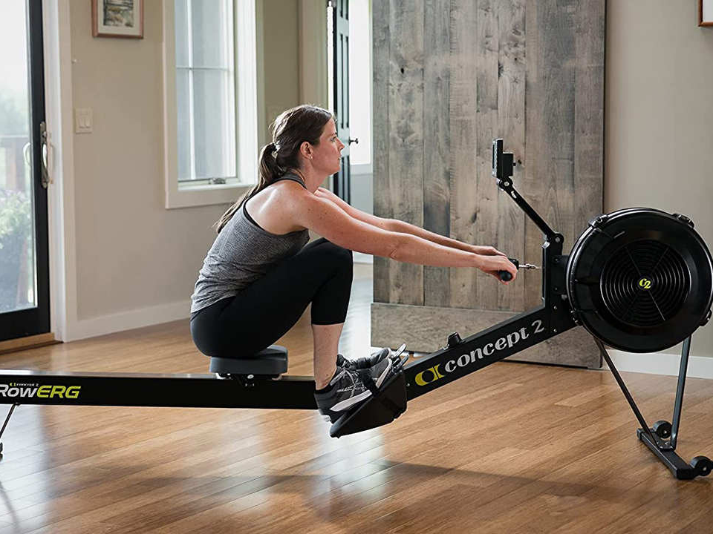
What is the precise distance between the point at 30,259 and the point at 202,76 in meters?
1.56

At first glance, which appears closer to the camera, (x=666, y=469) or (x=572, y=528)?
(x=572, y=528)

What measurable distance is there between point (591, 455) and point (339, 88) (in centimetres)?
475

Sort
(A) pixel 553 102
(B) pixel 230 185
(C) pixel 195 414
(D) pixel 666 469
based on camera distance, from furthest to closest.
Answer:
(B) pixel 230 185 → (A) pixel 553 102 → (C) pixel 195 414 → (D) pixel 666 469

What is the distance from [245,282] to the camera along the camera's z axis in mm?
3158

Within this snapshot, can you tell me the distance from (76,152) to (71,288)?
68cm

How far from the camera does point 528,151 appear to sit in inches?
187

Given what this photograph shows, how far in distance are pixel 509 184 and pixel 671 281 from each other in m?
0.53

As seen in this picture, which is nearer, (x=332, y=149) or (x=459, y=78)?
(x=332, y=149)

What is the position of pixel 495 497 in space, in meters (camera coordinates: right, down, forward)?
(0.38, 0.63, 3.00)

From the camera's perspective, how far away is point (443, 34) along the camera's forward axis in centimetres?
488

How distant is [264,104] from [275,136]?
3.37m

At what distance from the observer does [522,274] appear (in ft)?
15.8

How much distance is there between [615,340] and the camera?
123 inches

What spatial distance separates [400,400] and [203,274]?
2.26 feet

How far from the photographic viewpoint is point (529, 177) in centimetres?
476

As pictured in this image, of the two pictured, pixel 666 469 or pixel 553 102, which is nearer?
pixel 666 469

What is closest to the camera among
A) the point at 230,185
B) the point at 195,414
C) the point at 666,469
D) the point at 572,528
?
the point at 572,528

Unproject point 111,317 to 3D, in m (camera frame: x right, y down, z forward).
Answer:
(-1.28, 0.27, 5.72)

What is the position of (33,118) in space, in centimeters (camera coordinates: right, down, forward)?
(-157, -72, 532)

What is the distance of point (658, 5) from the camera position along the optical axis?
450 cm

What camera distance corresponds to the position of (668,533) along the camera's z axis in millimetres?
2689

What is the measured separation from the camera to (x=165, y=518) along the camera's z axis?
111 inches
